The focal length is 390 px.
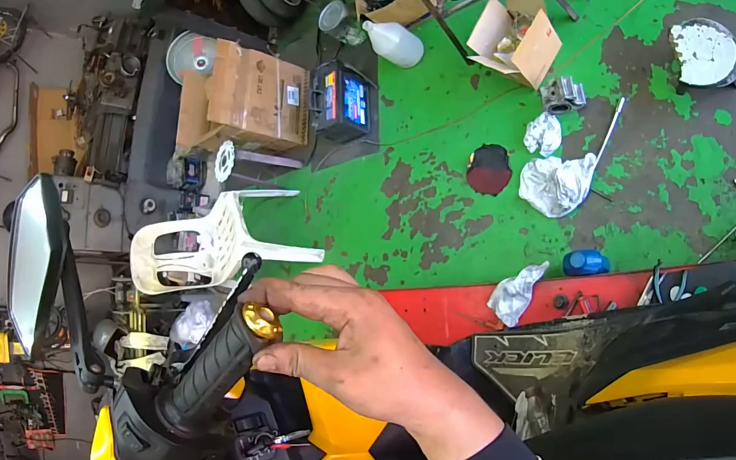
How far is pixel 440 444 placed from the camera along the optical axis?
0.734ft

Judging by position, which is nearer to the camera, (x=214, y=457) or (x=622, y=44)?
(x=214, y=457)

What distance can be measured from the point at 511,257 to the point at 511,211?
0.484 ft

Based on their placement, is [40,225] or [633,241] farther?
[633,241]

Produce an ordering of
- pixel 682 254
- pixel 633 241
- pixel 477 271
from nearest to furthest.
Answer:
pixel 682 254 → pixel 633 241 → pixel 477 271

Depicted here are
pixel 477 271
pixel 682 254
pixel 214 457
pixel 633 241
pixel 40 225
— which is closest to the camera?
pixel 40 225

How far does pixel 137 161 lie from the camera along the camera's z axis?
6.764ft

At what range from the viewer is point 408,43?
1399 mm

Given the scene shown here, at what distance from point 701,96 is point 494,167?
738mm

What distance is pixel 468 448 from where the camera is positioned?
21.7 cm

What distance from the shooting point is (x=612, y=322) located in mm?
580

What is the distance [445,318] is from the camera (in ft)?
3.850

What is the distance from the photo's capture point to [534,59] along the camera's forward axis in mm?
1054

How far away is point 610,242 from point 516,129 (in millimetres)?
470

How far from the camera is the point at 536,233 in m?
1.130

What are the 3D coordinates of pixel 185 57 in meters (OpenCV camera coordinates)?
(-1.117, -1.080, 2.077)

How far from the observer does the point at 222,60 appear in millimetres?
1600

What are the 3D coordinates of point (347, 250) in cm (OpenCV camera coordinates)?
(-8.8, 8.9, 170.2)

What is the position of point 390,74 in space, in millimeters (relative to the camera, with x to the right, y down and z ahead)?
(101, -679, 1617)

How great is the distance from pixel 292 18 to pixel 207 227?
53.86 inches

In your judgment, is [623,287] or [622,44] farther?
[622,44]

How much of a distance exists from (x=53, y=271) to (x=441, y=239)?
1268 millimetres

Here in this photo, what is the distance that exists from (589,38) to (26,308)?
1405 millimetres
